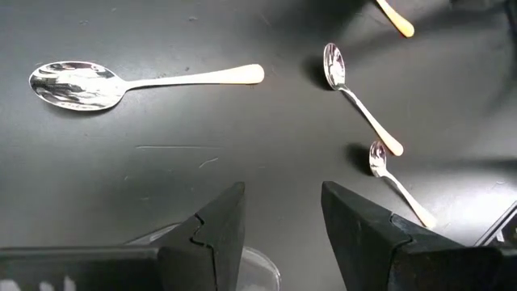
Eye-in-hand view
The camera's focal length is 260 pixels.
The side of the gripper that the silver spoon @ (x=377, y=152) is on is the right.
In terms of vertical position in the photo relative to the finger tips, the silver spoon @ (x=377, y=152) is further up.
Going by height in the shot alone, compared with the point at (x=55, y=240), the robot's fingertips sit higher.
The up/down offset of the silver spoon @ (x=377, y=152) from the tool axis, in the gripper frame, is 0.051 meters down.
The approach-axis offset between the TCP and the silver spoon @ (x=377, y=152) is 0.182 meters.
